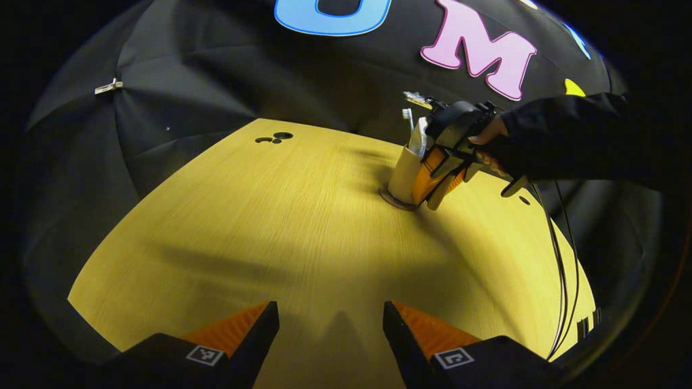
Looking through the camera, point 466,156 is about 292 millimetres away.
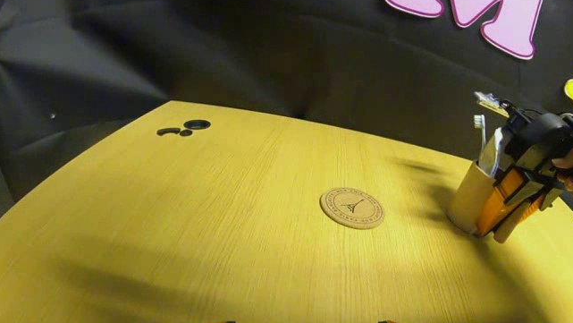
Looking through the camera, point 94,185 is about 329 millimetres away.
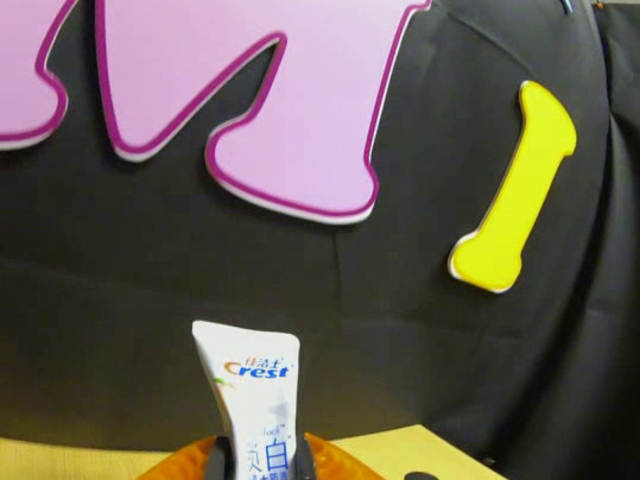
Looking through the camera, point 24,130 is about 163 millimetres away.
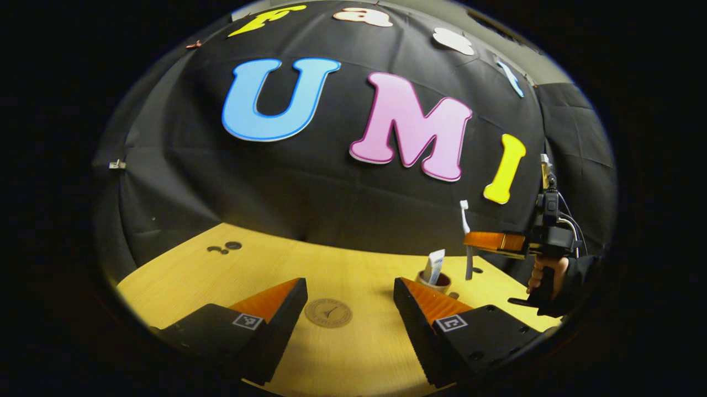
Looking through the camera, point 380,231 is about 539 millimetres away.
